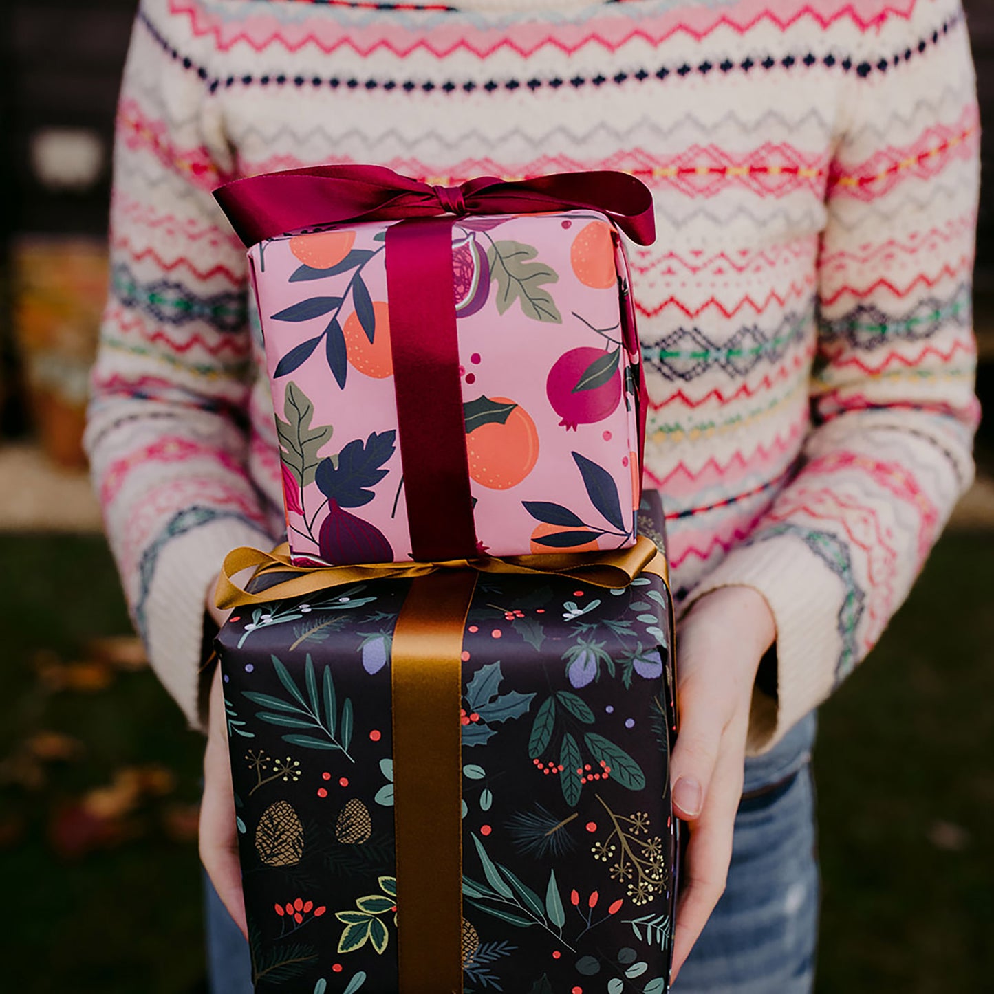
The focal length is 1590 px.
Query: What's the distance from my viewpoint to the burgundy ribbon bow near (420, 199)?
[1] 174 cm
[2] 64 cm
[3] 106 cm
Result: 2
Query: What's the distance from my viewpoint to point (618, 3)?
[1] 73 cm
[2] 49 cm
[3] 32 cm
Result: 1
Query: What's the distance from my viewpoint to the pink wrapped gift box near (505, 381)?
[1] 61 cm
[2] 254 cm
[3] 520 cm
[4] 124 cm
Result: 1
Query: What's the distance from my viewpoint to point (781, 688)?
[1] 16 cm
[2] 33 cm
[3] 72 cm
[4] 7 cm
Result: 3
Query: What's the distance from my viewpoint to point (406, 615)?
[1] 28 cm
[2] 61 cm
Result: 2
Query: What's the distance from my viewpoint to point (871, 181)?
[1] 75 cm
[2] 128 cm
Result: 1
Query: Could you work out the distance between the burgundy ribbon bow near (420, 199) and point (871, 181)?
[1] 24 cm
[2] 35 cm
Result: 1
